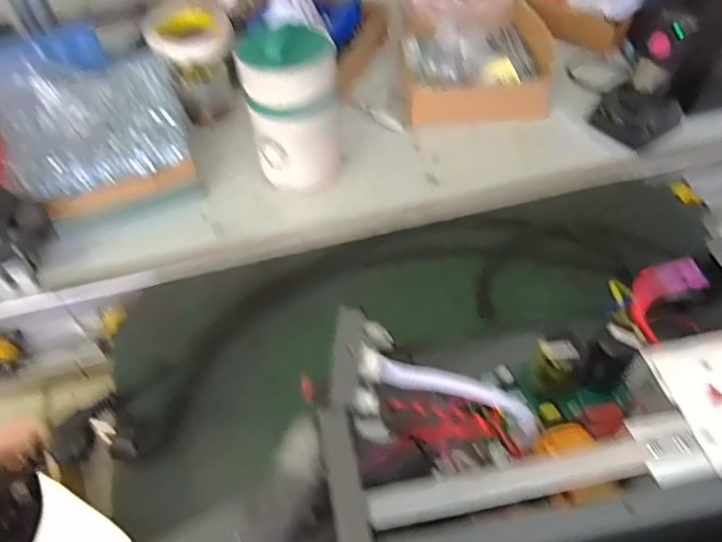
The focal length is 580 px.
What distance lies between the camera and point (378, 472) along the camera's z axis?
0.34m

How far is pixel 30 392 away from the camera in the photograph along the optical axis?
23.34 inches

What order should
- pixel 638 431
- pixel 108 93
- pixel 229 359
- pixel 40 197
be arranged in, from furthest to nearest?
1. pixel 108 93
2. pixel 40 197
3. pixel 229 359
4. pixel 638 431

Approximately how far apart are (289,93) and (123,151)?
0.20 m

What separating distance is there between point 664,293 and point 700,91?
451 mm

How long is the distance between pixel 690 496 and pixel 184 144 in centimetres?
55.6

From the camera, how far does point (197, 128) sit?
749mm

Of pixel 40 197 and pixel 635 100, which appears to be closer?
pixel 40 197

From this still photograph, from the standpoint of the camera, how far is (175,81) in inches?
28.64

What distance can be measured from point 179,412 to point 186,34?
53.3 centimetres

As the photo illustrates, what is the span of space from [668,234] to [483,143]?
0.790ft

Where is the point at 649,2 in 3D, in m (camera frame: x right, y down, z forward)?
(0.373, -0.347, 0.763)

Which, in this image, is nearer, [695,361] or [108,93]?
[695,361]

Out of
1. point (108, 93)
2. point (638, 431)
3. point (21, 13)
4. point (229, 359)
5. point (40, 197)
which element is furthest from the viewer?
point (21, 13)

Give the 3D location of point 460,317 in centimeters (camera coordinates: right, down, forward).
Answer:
(9.3, 4.4, 54.6)

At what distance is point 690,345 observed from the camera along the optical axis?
34.4cm

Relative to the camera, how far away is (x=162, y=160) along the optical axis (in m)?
0.62

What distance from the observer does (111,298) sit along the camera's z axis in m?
0.59

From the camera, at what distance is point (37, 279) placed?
0.60 metres

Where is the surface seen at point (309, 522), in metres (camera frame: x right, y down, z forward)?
(-0.026, 0.129, 0.292)

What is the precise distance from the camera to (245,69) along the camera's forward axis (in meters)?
0.57

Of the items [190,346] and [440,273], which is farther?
[440,273]

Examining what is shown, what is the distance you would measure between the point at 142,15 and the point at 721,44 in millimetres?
897
